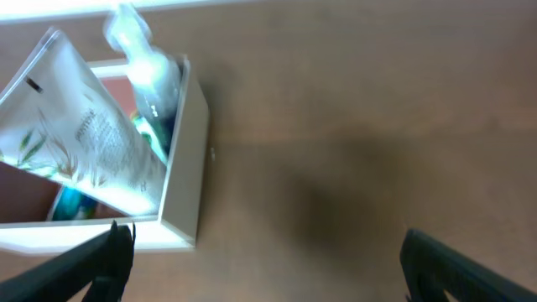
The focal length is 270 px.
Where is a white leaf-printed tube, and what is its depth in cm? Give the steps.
Position in the image: (71, 141)
Edge pixels: (34, 174), (120, 109)
Apparent size = √((120 - 34)² + (174 - 109)²) = 108 px
Physical size ≈ 6.6 cm
Depth = focal length · physical size / apparent size = 270 · 6.6 / 108 = 16.5 cm
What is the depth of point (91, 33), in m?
0.516
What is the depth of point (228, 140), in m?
0.360
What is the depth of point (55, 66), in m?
0.150
